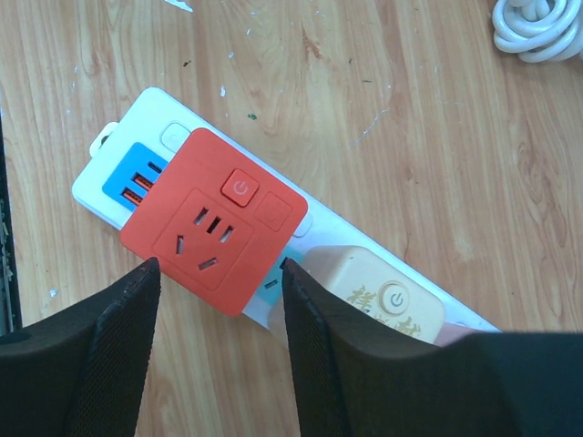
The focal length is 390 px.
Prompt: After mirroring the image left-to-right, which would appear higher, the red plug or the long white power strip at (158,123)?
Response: the long white power strip

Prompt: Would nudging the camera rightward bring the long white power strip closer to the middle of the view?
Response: no

